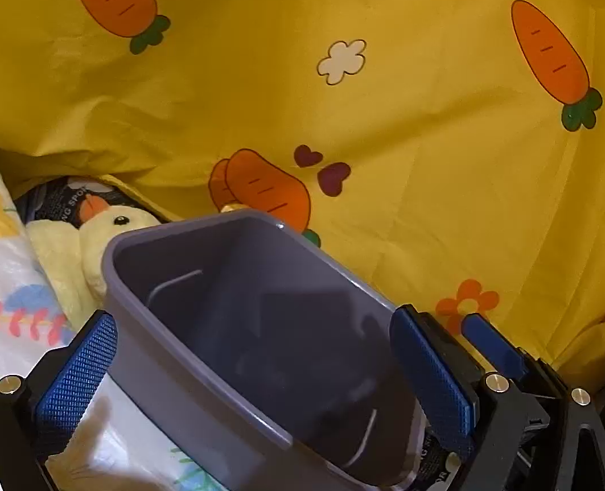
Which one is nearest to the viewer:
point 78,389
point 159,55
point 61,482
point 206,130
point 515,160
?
point 78,389

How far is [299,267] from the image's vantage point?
0.370 metres

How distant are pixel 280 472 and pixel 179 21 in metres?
0.507

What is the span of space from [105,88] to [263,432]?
1.495 feet

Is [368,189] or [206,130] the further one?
[206,130]

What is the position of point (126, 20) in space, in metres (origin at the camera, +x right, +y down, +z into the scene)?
(-0.214, -0.283, 0.327)

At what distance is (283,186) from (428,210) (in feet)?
0.650

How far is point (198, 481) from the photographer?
175 millimetres

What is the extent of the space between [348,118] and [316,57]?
0.092 meters

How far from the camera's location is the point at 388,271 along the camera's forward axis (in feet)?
1.500

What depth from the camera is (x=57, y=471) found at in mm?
128

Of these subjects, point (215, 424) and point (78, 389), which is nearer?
point (78, 389)

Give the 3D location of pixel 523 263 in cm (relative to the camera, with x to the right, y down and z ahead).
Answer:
(27.9, 2.8, 37.0)

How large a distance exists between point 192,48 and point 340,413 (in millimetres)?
515

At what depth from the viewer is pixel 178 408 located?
0.177m

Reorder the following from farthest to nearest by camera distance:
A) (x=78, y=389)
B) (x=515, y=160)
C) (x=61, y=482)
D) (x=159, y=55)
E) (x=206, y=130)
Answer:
(x=206, y=130) > (x=159, y=55) > (x=515, y=160) > (x=61, y=482) > (x=78, y=389)

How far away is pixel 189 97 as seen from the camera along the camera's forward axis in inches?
18.26

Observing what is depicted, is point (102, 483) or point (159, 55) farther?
point (159, 55)

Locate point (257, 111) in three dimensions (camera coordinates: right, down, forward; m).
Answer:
(-0.057, -0.179, 0.435)

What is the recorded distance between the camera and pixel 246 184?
18.46 inches

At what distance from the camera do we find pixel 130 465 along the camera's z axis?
160 millimetres

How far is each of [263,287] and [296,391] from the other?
0.440ft

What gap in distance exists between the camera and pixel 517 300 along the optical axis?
38.3 centimetres
